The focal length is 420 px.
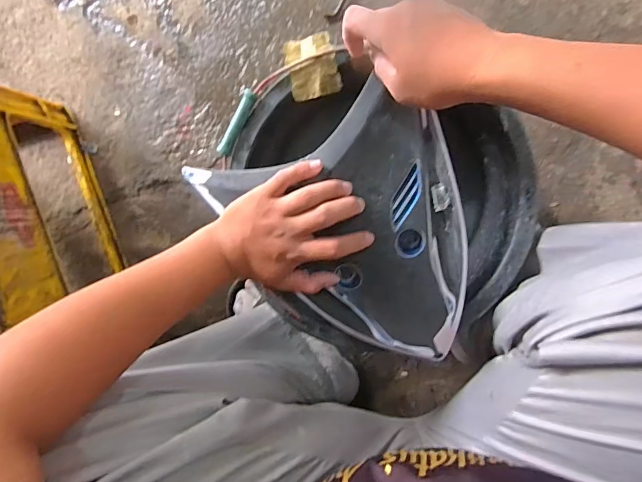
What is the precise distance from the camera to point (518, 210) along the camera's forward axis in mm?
436

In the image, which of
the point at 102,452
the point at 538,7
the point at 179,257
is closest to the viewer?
the point at 102,452

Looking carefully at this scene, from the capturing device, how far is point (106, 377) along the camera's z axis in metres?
0.327

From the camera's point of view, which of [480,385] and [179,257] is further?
[480,385]

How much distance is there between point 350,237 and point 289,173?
0.081 meters

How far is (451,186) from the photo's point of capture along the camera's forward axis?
0.422 m

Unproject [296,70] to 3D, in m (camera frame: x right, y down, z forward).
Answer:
(-0.026, -0.179, 0.443)

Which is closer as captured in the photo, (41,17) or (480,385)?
(480,385)

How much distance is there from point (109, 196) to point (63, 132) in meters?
0.126

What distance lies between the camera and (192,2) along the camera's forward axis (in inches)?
28.01

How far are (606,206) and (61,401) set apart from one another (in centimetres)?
73.8

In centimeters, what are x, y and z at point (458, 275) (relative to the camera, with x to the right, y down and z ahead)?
(14.2, 3.5, 43.3)

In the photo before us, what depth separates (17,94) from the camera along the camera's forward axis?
0.661m

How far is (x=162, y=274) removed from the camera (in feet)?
1.208

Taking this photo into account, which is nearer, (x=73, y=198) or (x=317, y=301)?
(x=317, y=301)

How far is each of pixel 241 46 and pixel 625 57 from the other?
0.602m

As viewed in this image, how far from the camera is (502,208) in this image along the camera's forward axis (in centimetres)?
47.6

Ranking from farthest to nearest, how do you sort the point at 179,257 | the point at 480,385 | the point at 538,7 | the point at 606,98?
the point at 538,7 > the point at 480,385 > the point at 179,257 > the point at 606,98

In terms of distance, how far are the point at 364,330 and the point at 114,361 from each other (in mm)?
248

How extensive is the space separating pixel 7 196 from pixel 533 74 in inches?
25.73

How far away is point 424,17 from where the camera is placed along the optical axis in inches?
13.19

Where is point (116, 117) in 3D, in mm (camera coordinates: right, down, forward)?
(-366, -221, 759)

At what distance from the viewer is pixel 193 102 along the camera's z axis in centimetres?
73.2
